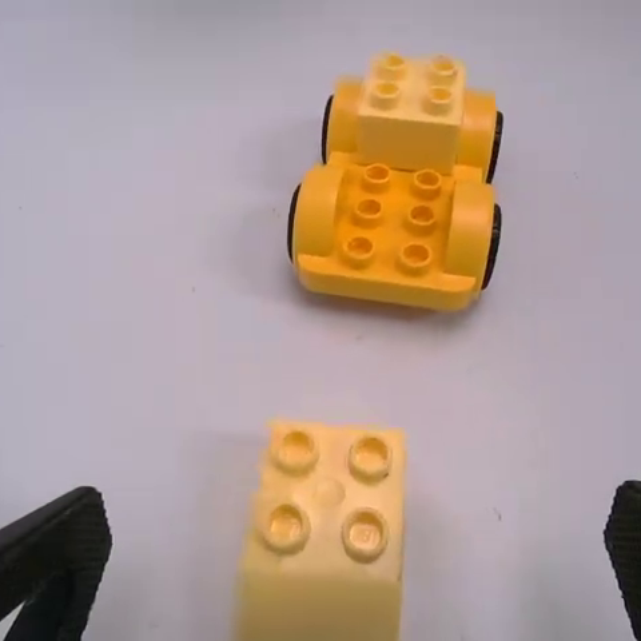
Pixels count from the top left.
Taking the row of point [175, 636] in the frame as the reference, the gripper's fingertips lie above it.
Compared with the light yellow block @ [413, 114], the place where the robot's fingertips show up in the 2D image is lower.
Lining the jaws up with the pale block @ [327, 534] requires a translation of 6 millimetres to the left and 8 millimetres down.
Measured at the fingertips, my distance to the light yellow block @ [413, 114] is 117 millimetres.
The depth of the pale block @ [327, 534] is 101 millimetres.
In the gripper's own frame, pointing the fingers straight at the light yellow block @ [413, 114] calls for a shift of 16 millimetres to the right and 61 millimetres up.
